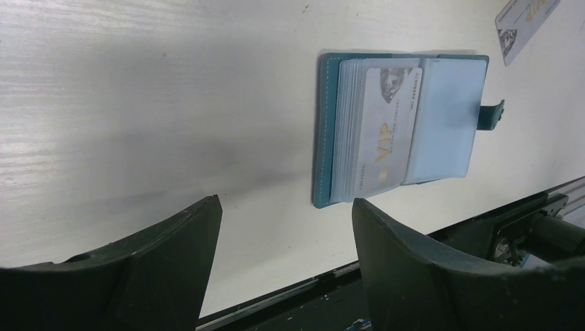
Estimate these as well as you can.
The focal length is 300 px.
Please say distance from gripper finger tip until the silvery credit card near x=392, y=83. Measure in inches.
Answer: 4.2
